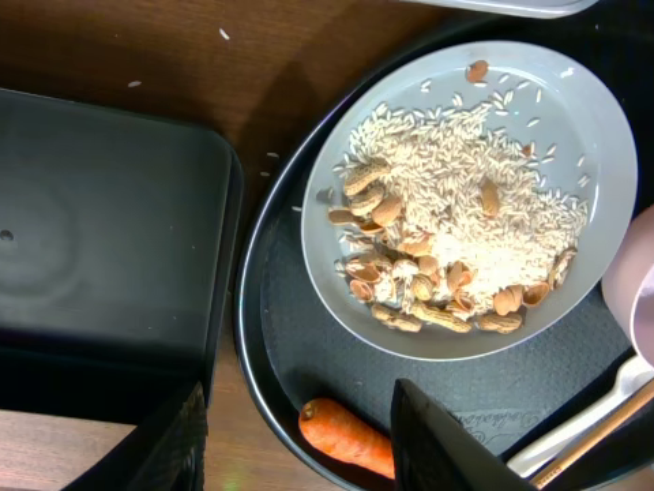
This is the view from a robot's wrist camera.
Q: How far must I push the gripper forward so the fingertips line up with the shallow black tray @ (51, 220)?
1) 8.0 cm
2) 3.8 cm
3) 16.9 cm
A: 3
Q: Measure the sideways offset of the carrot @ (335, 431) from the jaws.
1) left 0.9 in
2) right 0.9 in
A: 2
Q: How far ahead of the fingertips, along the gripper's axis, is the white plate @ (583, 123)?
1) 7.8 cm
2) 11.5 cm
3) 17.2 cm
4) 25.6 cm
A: 3
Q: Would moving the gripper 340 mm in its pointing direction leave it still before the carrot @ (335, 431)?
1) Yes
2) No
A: 2
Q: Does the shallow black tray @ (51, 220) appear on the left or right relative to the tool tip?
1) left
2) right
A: 1
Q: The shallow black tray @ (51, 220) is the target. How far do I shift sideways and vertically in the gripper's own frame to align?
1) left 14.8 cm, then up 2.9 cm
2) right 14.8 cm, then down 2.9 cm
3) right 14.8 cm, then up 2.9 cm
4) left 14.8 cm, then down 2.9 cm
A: 4
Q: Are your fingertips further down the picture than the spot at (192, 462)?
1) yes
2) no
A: 2
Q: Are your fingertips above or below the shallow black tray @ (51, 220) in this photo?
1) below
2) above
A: 1
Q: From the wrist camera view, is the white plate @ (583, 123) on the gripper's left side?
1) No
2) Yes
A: 1
